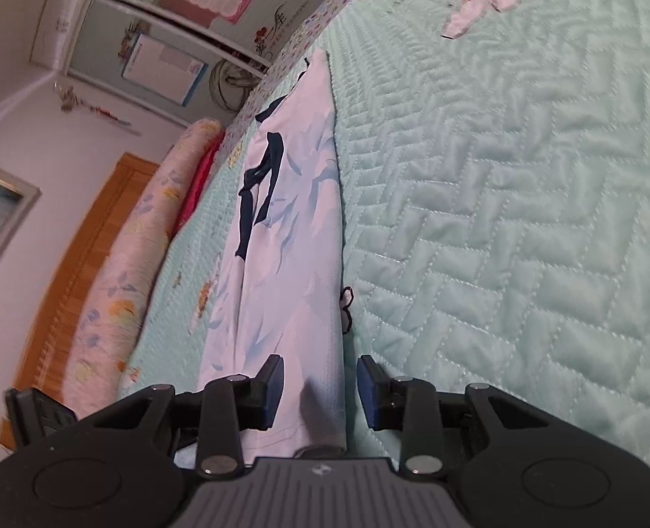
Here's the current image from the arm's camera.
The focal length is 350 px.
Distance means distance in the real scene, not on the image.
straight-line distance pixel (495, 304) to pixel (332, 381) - 80 millimeters
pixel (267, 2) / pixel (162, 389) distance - 2567 millimeters
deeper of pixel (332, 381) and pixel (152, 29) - pixel (152, 29)
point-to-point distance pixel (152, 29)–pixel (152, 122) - 781 millimeters
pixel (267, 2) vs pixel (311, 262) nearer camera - pixel (311, 262)
